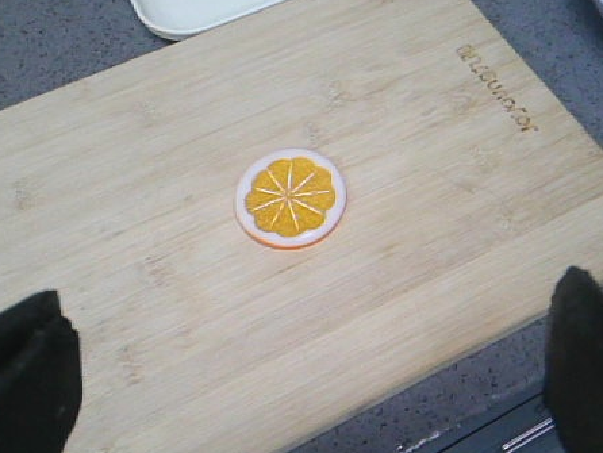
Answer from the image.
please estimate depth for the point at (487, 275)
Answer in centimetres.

31.1 cm.

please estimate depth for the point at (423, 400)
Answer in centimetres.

30.1 cm.

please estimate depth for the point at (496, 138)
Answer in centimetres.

34.5 cm.

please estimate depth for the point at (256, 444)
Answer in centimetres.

28.5 cm.

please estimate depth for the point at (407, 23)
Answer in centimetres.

38.9 cm.

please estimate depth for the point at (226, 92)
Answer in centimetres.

37.8 cm.

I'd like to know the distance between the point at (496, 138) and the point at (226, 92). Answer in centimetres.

15.3 cm.

